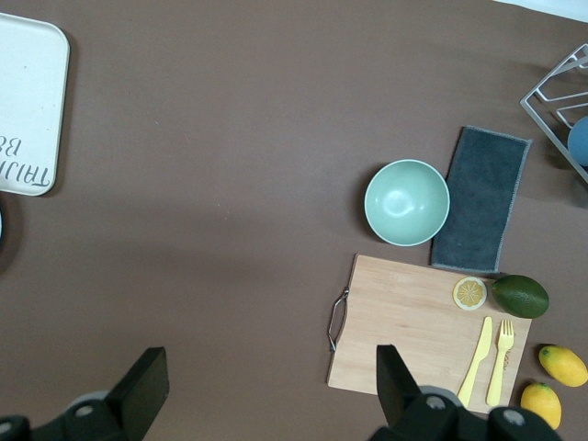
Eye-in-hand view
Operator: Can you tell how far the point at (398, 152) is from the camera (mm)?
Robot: ~584 mm
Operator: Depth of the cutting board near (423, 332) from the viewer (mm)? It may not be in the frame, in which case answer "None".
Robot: ~606 mm
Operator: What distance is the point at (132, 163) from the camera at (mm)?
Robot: ~568 mm
